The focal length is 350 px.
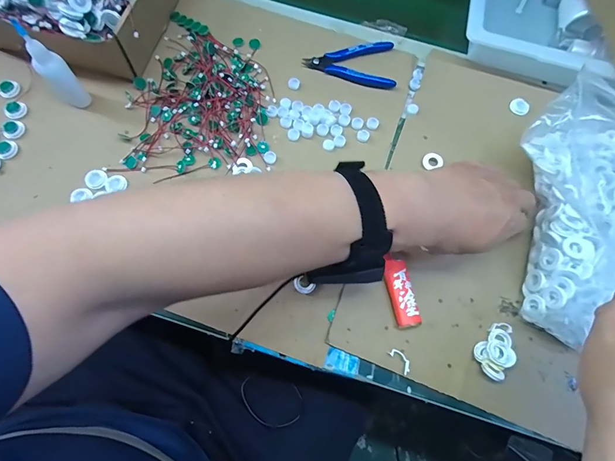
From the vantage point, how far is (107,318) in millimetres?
190

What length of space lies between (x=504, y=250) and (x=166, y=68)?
0.457m

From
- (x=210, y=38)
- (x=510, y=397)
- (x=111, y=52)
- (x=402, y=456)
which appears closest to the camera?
(x=510, y=397)

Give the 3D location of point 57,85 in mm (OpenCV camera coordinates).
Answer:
(-280, -162, 390)

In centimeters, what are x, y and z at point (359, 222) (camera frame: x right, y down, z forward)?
(3.7, -0.6, 24.9)

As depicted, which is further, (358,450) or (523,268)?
(358,450)

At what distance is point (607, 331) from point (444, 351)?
14.1cm

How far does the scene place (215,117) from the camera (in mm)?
414

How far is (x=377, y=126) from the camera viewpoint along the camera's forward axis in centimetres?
43.4

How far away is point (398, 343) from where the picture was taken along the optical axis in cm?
35.6

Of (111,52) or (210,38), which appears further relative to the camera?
(210,38)

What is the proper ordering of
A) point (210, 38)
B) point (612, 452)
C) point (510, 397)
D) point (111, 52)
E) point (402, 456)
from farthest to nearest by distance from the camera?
1. point (402, 456)
2. point (210, 38)
3. point (111, 52)
4. point (510, 397)
5. point (612, 452)

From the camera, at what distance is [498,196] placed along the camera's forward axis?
1.066ft

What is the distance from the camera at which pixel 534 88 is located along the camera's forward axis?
47.1cm

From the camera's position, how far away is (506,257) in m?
0.389

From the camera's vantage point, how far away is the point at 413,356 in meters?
0.353

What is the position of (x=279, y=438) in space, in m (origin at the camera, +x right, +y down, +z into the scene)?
(-0.036, 0.261, 0.440)

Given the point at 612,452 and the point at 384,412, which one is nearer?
the point at 612,452

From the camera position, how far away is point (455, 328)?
0.366m

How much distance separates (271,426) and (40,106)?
0.483 meters

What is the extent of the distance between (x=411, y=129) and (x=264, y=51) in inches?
8.63

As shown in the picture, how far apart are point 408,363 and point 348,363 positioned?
0.191ft

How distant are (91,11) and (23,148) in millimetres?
173
